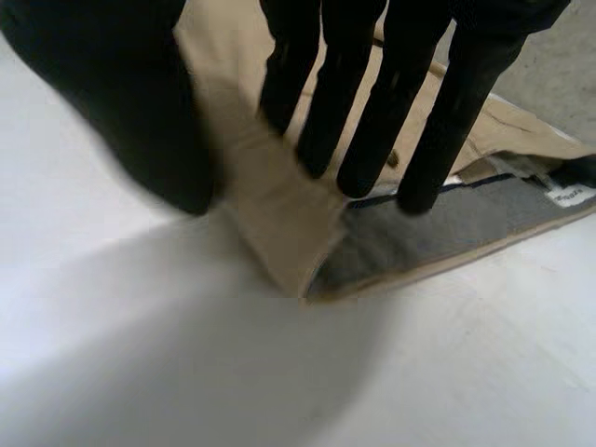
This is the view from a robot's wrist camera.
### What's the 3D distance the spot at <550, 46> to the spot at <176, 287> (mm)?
652

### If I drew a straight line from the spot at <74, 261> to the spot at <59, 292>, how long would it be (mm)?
15

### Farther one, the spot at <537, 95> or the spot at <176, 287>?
spot at <537, 95>

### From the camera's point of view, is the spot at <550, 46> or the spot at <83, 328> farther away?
spot at <550, 46>

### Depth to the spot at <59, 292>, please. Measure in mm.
143

